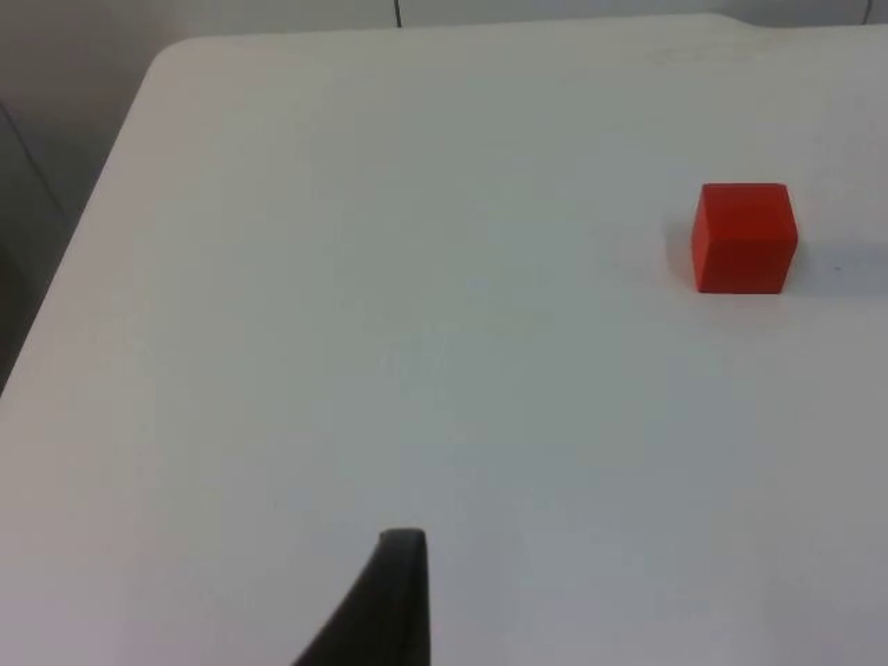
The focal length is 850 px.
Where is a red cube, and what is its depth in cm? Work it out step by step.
Position in the image: (744, 239)
Edges: (745, 183), (745, 293)
Size in the image = 293 - 183 = 110 px
Actual size ≈ 6.6 cm
Depth = focal length * actual size / size in the image = 850 * 6.6 / 110 = 51.0 cm
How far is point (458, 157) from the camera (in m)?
0.637
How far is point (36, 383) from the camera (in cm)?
51.4
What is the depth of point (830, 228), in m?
0.563
